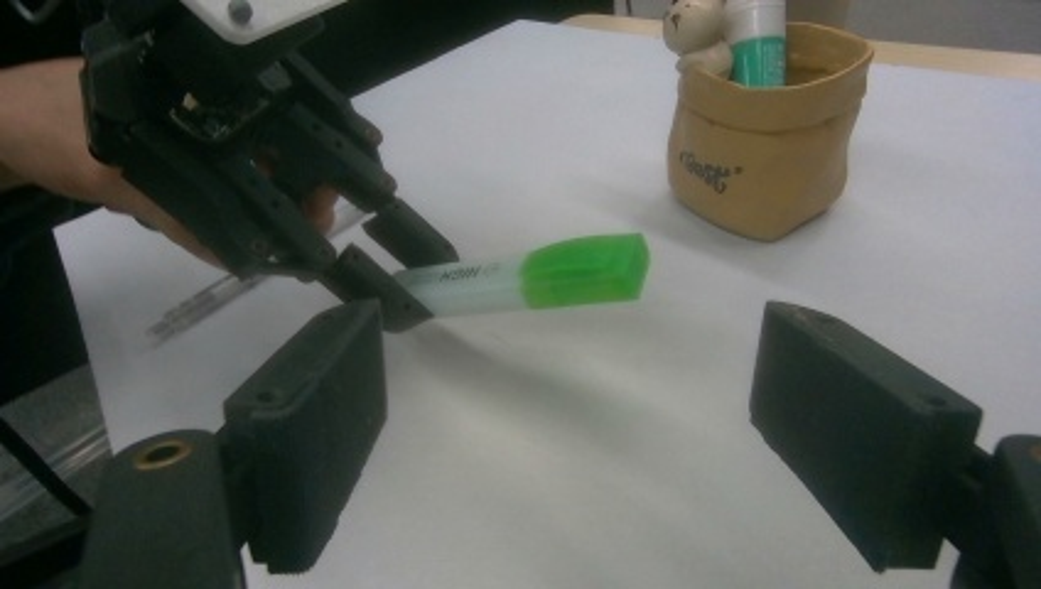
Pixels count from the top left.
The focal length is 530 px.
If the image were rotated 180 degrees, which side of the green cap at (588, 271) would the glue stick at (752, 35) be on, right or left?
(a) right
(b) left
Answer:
b
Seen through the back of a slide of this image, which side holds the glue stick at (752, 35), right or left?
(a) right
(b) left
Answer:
b
